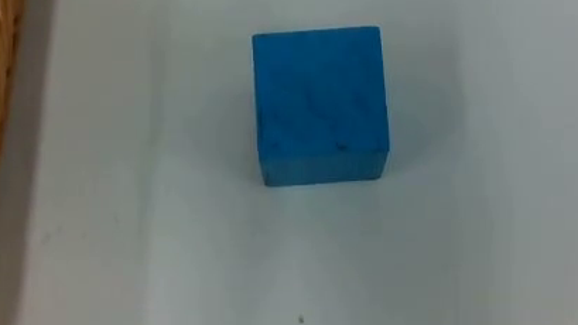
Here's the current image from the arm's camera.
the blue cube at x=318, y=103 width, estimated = 1.9 inches
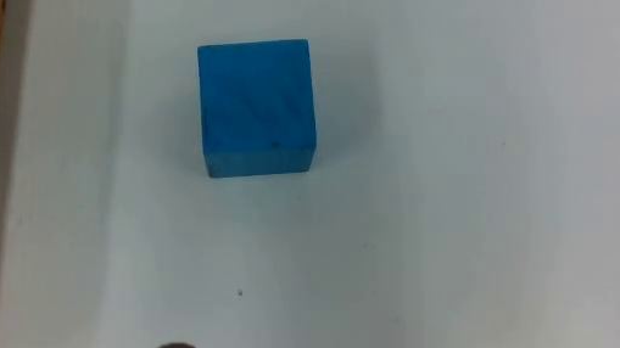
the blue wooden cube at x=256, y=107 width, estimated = 1.9 inches
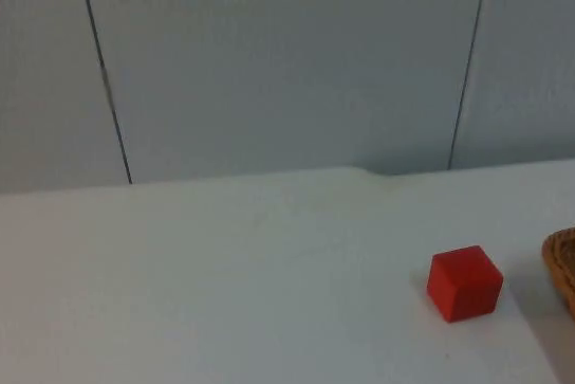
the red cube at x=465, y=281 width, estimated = 3.0 inches
